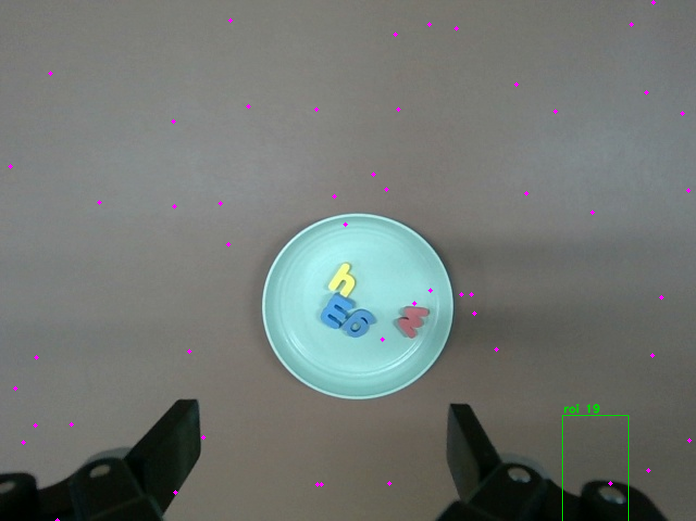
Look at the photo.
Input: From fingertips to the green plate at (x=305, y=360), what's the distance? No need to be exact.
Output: Around 310 millimeters
